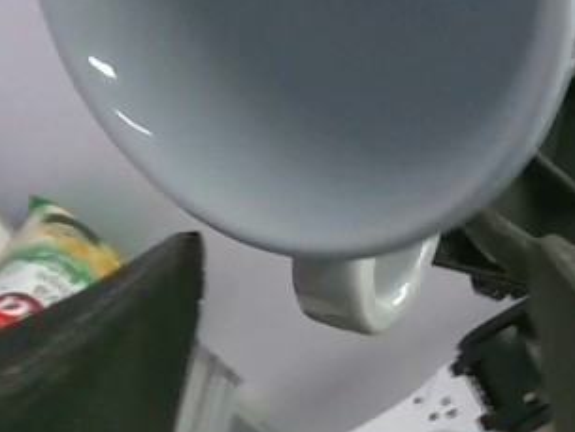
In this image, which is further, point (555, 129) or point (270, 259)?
point (270, 259)

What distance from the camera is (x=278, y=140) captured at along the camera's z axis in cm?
11.9

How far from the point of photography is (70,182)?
0.837 meters

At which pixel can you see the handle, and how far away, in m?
[362,283], 0.126 m

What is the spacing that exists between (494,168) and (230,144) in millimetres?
43

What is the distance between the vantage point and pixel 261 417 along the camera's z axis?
959 mm

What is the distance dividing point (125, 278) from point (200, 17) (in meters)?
0.043

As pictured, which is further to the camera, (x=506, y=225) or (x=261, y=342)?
(x=261, y=342)

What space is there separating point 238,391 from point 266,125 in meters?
0.866

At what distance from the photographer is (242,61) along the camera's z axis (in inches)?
4.81

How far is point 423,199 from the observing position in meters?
0.103

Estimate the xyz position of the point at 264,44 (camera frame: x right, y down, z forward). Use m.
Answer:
(-0.004, -0.029, 0.123)

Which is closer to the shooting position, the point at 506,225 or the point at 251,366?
the point at 506,225

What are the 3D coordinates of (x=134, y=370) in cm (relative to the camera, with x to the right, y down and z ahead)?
(-2.2, 2.2, 11.4)

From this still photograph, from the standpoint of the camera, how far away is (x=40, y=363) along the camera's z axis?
0.090 m

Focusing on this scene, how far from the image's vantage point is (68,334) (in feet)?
0.323

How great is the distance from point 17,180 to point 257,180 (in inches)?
30.61

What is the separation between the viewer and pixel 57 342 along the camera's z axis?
0.096 m
